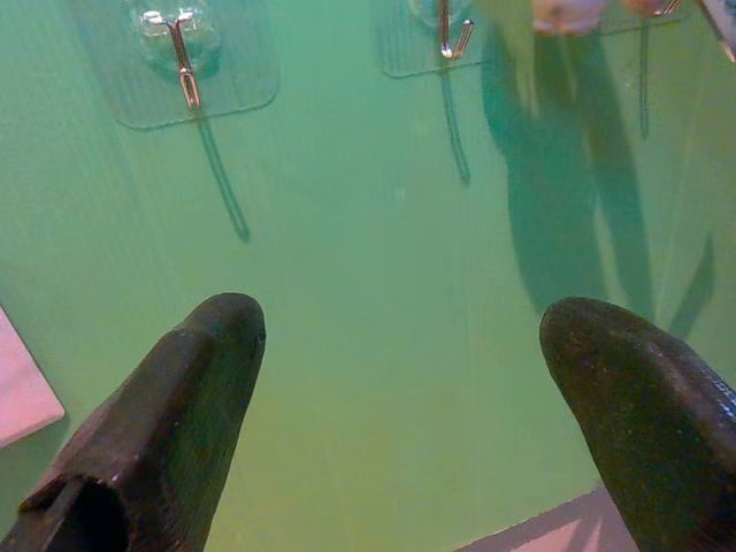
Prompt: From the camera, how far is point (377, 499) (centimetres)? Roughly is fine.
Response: 27

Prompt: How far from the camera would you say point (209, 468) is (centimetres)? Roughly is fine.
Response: 7

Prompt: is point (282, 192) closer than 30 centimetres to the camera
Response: Yep.

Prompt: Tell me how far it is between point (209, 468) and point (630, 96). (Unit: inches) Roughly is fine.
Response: 9

